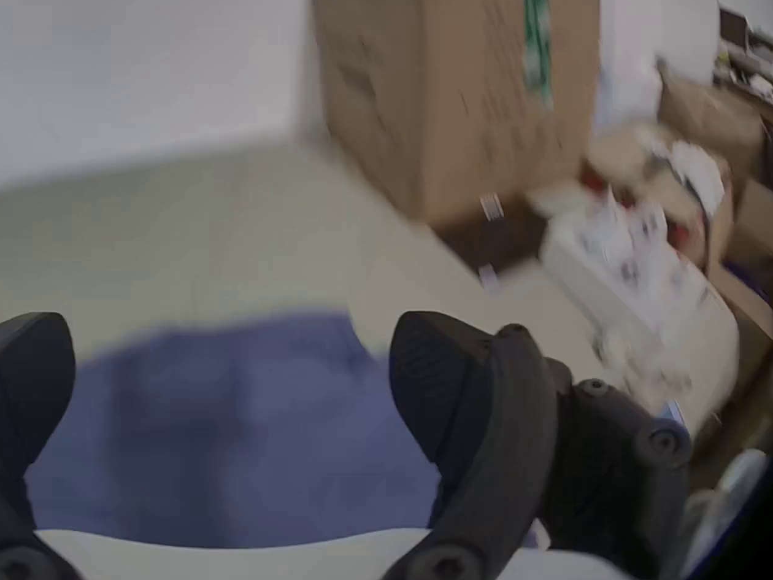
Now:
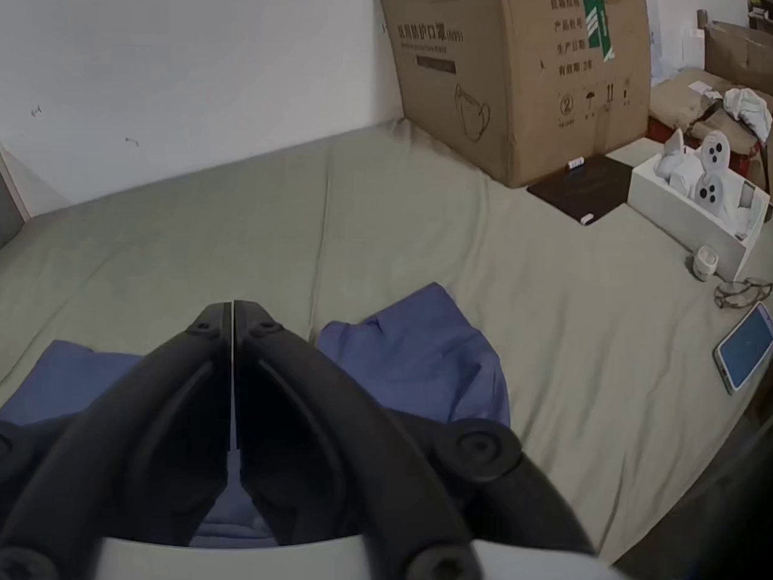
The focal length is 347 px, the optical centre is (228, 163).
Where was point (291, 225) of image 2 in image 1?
[181, 236]
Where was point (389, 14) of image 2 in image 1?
[321, 19]
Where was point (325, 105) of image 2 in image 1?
[244, 105]
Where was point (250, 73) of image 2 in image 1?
[170, 67]
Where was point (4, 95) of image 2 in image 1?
out of view
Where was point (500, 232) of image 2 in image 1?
[388, 272]
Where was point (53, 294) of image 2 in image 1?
out of view
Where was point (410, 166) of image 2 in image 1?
[315, 182]
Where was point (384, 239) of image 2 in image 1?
[267, 264]
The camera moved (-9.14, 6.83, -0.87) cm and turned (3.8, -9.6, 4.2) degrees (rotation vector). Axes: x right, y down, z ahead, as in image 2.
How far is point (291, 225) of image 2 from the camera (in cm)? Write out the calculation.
In image 1: (181, 236)
Lens distortion: small
Corrected for the turn = (181, 236) rotated by (-3.8, 9.6, -4.2) degrees = (245, 261)
Disparity in x = 245 - 291 = -46 px
Pixels from centre = 245 - 228 = 17 px
Depth = (focal length · move right - pixels from centre · move ahead) / disparity = (347 · (-9.14) - 17 · (-0.87)) / (-46) = (-3171.58 - (-14.79)) / (-46) = -3156.79 / (-46) = 68.6 cm
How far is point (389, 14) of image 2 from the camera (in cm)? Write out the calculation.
In image 1: (321, 19)
Lens distortion: too large to triangulate
Depth ≈ 94.4 cm
